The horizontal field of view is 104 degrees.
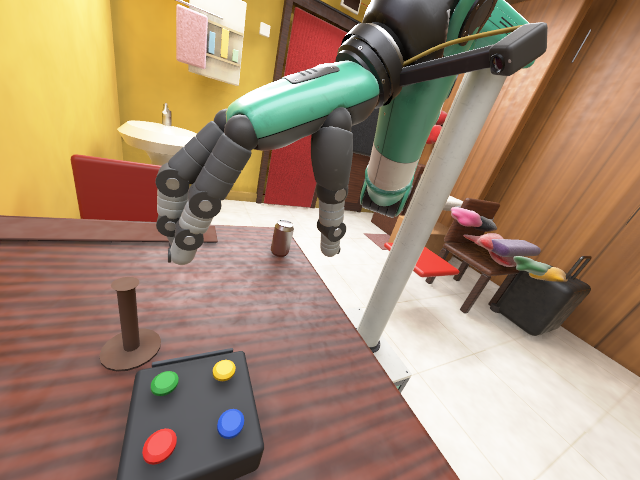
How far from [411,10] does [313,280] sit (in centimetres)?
68.7

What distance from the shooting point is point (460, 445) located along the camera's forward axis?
1229mm

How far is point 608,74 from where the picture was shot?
2.29 metres

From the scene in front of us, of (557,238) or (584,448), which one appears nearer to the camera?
(584,448)

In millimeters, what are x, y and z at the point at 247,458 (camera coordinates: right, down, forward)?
(-92, 278, 316)

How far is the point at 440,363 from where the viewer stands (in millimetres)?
1679

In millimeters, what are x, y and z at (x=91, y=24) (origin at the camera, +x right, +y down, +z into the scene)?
(-1600, -1509, 1743)

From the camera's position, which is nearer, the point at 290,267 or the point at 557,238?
the point at 290,267

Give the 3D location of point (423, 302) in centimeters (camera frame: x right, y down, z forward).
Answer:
(95.7, 57.8, 230.0)

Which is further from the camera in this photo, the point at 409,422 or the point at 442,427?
the point at 442,427

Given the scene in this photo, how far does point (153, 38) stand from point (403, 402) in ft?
11.37

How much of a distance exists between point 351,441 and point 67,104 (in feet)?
6.93

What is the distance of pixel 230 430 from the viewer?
1.051 feet

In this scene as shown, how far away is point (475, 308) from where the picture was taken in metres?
2.44

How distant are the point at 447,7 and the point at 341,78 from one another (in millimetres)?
96

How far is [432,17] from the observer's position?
0.608ft

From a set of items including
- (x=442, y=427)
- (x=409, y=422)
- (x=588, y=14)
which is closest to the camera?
(x=409, y=422)

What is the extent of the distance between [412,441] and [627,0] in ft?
13.02

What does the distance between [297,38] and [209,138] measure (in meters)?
3.33

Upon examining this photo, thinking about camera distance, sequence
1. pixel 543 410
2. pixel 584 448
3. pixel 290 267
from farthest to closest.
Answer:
1. pixel 543 410
2. pixel 584 448
3. pixel 290 267

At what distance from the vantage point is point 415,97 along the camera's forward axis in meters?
0.27

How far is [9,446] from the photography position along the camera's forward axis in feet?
1.02

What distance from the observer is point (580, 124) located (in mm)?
2448
